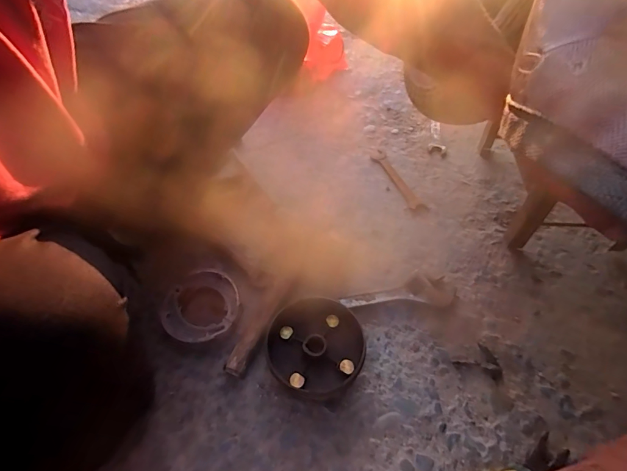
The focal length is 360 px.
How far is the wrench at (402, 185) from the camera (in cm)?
75.7
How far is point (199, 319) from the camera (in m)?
0.566
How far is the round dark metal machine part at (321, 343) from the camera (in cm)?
52.1
